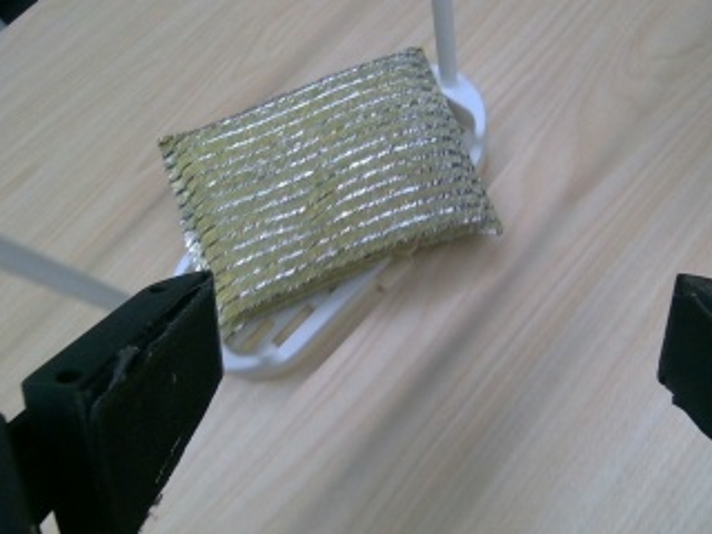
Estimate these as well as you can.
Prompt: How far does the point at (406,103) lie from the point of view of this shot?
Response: 20.2cm

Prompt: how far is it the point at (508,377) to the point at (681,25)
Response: 19.8cm

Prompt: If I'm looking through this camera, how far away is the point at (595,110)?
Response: 22.1cm

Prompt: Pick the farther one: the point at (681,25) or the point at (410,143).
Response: the point at (681,25)

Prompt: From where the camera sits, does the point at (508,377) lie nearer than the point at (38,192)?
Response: yep

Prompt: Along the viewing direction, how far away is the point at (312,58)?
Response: 26.9cm

